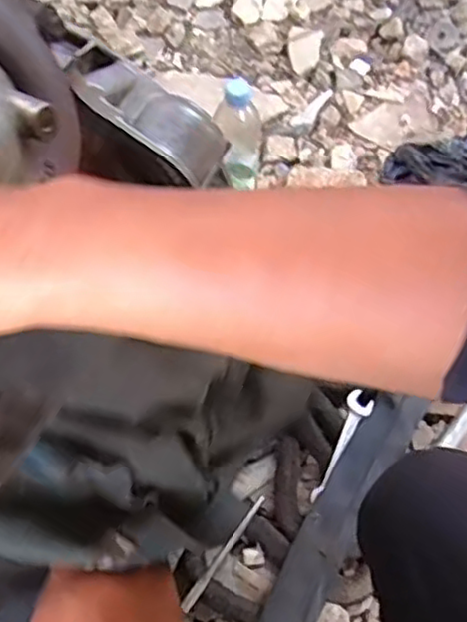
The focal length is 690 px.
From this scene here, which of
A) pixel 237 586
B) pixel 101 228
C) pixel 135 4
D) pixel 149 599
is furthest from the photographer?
pixel 135 4

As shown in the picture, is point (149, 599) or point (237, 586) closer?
point (149, 599)

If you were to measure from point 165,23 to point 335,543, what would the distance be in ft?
3.214

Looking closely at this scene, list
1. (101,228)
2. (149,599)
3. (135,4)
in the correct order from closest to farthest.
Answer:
(101,228) → (149,599) → (135,4)

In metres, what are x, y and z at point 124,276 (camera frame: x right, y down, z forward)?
(-0.036, -0.012, 0.228)

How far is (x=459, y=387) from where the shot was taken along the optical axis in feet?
0.850

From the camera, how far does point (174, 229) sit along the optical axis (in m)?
0.237

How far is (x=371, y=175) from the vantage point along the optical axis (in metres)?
1.079

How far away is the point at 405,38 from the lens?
1.201 metres

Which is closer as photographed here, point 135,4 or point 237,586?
point 237,586

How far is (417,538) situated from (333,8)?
1089 mm

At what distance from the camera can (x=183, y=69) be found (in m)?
1.217

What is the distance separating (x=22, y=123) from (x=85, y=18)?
39.96 inches

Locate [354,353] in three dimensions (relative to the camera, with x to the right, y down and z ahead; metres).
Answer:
(0.044, 0.015, 0.249)

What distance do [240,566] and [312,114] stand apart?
0.733 metres

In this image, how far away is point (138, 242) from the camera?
0.759 ft

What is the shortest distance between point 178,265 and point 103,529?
0.496 feet

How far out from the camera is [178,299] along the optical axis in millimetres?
234

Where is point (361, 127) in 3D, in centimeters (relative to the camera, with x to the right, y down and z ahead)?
(21.4, -30.8, 113.2)

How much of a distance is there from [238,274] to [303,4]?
3.870ft

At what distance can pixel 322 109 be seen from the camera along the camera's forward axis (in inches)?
45.33

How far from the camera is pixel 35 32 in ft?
1.402
